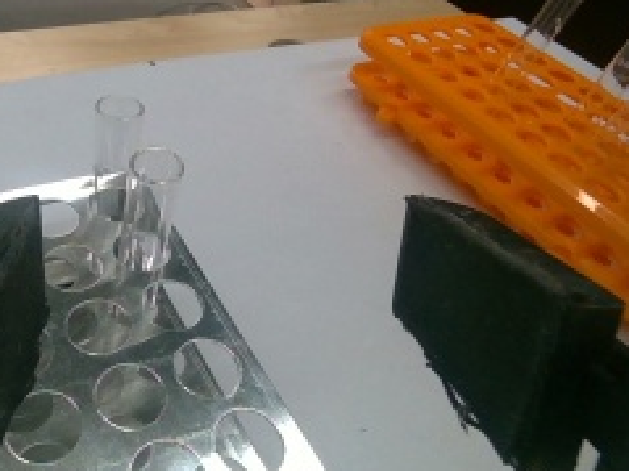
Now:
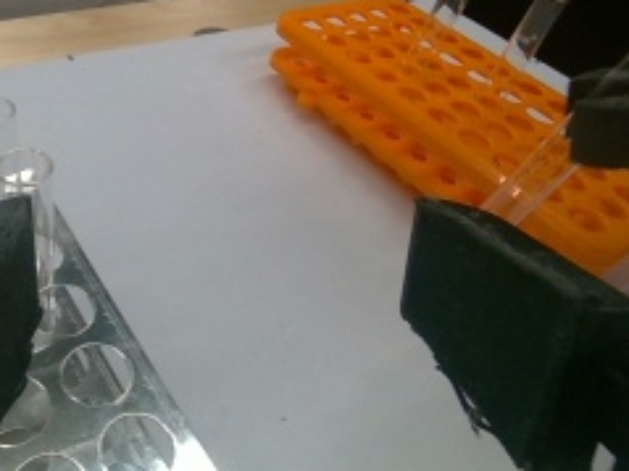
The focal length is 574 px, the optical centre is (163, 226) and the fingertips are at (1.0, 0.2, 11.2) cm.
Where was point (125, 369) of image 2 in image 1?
[233, 365]
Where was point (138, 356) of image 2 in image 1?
[245, 354]
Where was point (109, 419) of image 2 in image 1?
[220, 412]
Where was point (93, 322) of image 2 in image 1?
[200, 318]
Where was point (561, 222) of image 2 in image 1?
out of view
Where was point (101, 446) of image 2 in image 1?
[215, 436]
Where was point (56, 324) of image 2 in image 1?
[155, 319]
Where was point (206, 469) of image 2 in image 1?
[315, 468]
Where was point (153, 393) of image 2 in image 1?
[262, 390]
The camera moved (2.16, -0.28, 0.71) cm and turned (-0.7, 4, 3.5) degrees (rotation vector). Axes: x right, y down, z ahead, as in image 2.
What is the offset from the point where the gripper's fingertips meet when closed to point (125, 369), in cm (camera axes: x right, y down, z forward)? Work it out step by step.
Match in image 1: (233, 365)
Lens distortion: small
Without the rotation = (233, 365) rotated by (0.7, -4, -3.5) degrees = (201, 353)
Shift in x = 201 - 125 = 76 px
Pixels from centre = 201 - 163 = 38 px
Depth = (focal length * move right - pixels from centre * move ahead) / shift = (574 * 2.16 - 38 * 0.71) / 76 = (1239.84 - 26.98) / 76 = 1212.86 / 76 = 16.0 cm
Right of the camera = (x - centre x) * depth / focal length = (125 - 163) * 16.0 / 574 = -1.1 cm
Down from the camera = (y - centre y) * depth / focal length = (369 - 226) * 16.0 / 574 = 4.0 cm
Offset = (right, down, depth) - fingertips = (-1.1, 4.0, 16.0) - (1.0, 0.2, 11.2) = (-2.1, 3.8, 4.8) cm
Between the fingers? no
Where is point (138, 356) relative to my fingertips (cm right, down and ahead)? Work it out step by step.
Match in image 1: (245, 354)
Lens distortion: small
Without the rotation = (245, 354) rotated by (0.7, -4, -3.5) degrees = (212, 342)
Shift in x = 212 - 138 = 74 px
Pixels from centre = 212 - 163 = 49 px
Depth = (focal length * move right - pixels from centre * move ahead) / shift = (574 * 2.16 - 49 * 0.71) / 74 = (1239.84 - 34.79) / 74 = 1205.05 / 74 = 16.3 cm
Right of the camera = (x - centre x) * depth / focal length = (138 - 163) * 16.3 / 574 = -0.7 cm
Down from the camera = (y - centre y) * depth / focal length = (356 - 226) * 16.3 / 574 = 3.7 cm
Offset = (right, down, depth) - fingertips = (-0.7, 3.7, 16.3) - (1.0, 0.2, 11.2) = (-1.7, 3.5, 5.1) cm
Between the fingers? no
